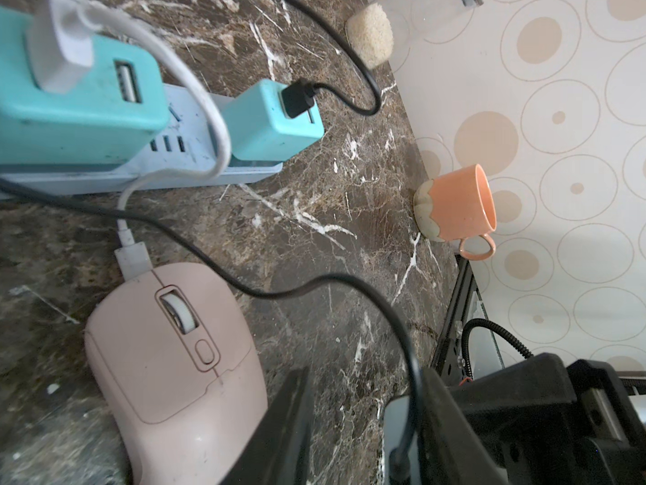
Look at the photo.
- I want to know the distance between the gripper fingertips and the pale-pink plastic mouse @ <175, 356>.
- 0.080 meters
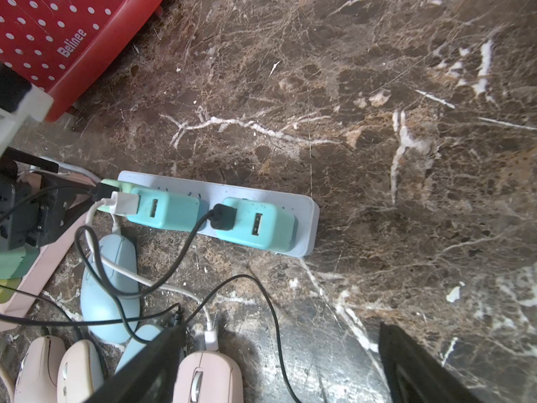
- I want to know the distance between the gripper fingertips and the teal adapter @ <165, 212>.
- 0.119 meters
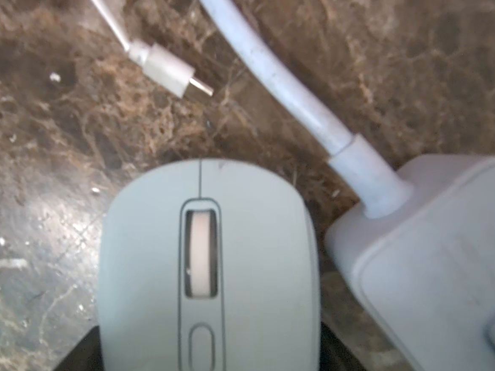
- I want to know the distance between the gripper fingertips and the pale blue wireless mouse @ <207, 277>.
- 0.040 meters
